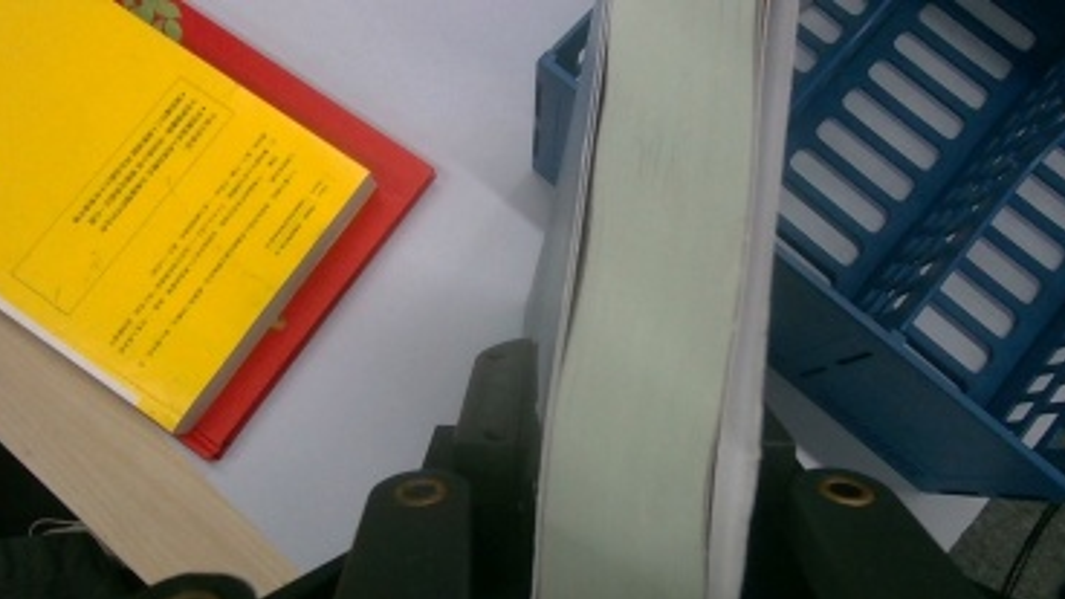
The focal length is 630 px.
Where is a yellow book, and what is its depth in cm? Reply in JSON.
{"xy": [143, 206], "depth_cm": 28.7}
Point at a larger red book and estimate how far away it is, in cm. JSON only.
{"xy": [403, 175], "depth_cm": 31.0}
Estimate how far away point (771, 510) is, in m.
0.077
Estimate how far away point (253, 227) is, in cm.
28.7
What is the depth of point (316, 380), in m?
0.305
